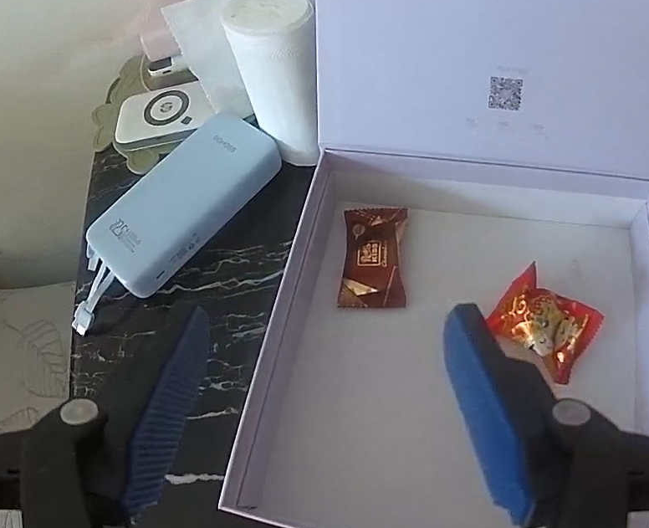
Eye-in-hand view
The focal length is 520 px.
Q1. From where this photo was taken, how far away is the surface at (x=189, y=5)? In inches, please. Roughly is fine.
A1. Roughly 12 inches

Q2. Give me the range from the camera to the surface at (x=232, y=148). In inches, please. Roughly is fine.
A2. Roughly 15 inches

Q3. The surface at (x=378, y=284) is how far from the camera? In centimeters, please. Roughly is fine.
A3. Roughly 32 centimeters

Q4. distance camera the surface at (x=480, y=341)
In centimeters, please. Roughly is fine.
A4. Roughly 10 centimeters

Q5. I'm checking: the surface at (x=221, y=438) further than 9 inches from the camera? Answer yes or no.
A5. Yes

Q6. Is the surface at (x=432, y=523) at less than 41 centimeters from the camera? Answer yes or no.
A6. Yes

